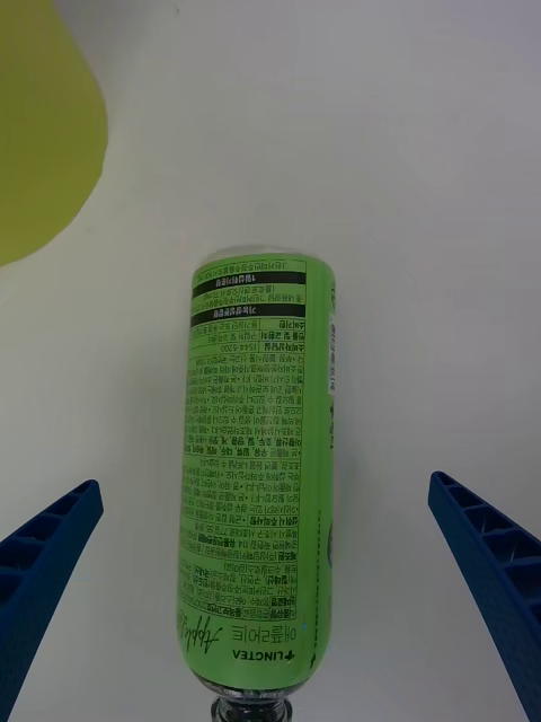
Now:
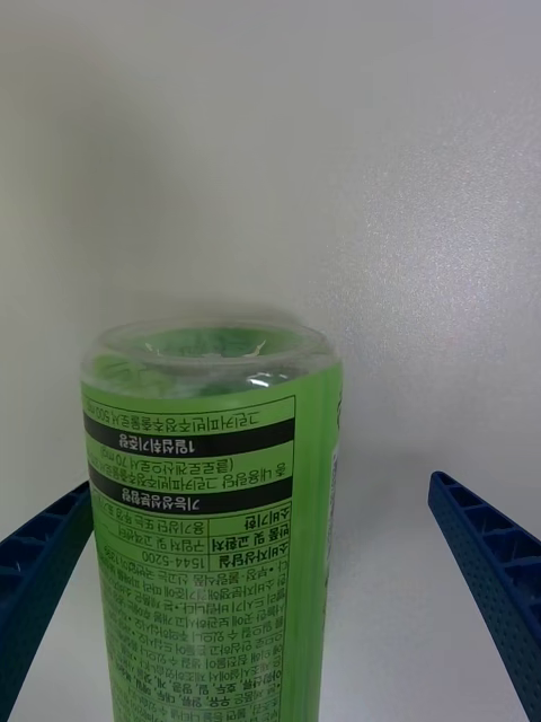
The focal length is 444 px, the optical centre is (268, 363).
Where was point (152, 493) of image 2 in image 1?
[231, 307]
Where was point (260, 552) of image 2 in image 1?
[288, 344]
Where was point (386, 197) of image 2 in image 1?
[360, 219]
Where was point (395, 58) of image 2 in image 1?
[359, 155]
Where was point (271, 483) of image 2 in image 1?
[293, 304]
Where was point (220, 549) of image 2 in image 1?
[265, 338]
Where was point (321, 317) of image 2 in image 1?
hidden
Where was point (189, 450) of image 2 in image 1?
[252, 280]
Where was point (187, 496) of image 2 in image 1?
[249, 305]
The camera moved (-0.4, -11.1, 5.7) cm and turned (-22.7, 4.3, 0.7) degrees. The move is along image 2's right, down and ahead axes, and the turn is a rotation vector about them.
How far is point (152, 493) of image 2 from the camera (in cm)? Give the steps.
In image 1: (231, 307)
Lens distortion: small
Without the rotation = (231, 307) rotated by (22.7, -4.3, -0.7) degrees = (187, 107)
Shift in y = 107 - 493 = -386 px
Pixels from centre = 107 - 363 = -256 px
Depth = (focal length * move down - pixels from centre * move ahead) / shift = (444 * (-11.1) - (-256) * 5.7) / (-386) = (-4928.4 - (-1459.2)) / (-386) = -3469.2 / (-386) = 9.0 cm
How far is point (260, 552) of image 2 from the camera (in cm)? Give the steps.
In image 1: (288, 344)
Lens distortion: small
Without the rotation = (288, 344) rotated by (22.7, -4.3, -0.7) degrees = (253, 154)
Shift in y = 154 - 552 = -398 px
Pixels from centre = 154 - 363 = -209 px
Depth = (focal length * move down - pixels from centre * move ahead) / shift = (444 * (-11.1) - (-209) * 5.7) / (-398) = (-4928.4 - (-1191.3)) / (-398) = -3737.1 / (-398) = 9.4 cm
